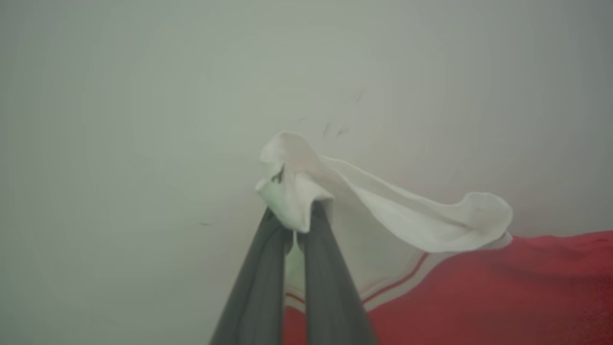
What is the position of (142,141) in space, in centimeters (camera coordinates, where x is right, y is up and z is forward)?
(-14.5, 1.9, 20.7)

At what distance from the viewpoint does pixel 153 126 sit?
0.668ft

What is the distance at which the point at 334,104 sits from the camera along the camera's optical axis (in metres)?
0.208

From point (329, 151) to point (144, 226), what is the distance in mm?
202

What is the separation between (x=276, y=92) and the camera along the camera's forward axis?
0.662 ft

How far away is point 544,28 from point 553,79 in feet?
0.163

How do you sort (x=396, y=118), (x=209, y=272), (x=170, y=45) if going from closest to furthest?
1. (x=170, y=45)
2. (x=396, y=118)
3. (x=209, y=272)

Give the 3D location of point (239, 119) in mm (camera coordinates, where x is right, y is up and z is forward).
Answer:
(-58, 39, 207)

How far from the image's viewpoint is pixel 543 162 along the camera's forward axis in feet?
0.790

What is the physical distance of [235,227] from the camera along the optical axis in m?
0.241

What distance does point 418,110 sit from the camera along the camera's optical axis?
0.704 feet

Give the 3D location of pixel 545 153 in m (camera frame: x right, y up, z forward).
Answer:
(0.252, 0.009, 0.237)

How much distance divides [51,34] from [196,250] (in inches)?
8.98

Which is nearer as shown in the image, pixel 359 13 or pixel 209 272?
pixel 359 13

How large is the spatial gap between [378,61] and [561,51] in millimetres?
180

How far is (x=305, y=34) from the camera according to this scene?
0.191 metres

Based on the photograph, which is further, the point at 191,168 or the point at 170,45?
the point at 191,168

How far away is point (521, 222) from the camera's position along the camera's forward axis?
263 millimetres

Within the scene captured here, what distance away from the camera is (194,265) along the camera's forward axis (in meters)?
0.263

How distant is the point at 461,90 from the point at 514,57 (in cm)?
5.6

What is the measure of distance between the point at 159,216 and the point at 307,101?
0.185 metres

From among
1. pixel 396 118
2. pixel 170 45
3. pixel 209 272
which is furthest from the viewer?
pixel 209 272
